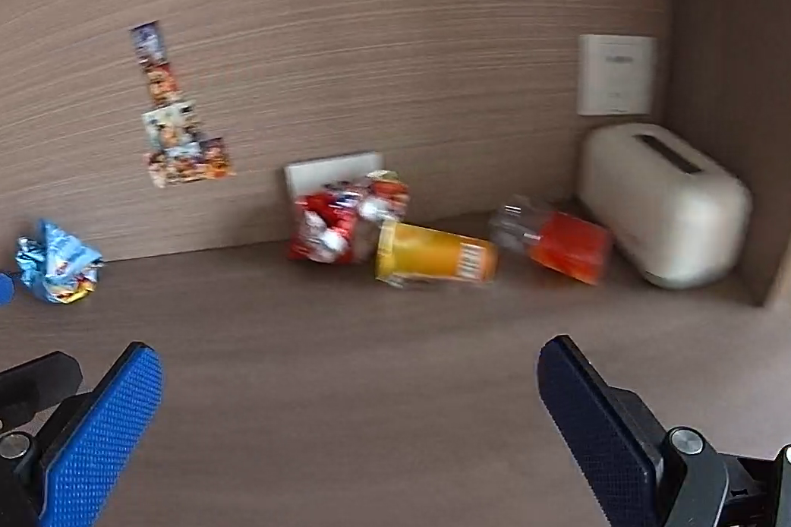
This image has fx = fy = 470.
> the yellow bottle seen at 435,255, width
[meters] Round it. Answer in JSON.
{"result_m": 0.04}
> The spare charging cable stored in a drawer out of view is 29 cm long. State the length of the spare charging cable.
The spare charging cable is 29 cm long.
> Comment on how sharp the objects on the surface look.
The objects look somewhat blurry, with their printed details smeared.
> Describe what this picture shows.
A robot gripper faces a wood-grain surface holding crumpled shiny packages, a yellow container, a clear item with a red label and a cream toaster-like appliance against a wood-grain wall.
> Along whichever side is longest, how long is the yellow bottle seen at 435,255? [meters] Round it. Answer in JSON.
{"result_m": 0.10}
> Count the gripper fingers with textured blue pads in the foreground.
There are two gripper fingers with textured blue pads.
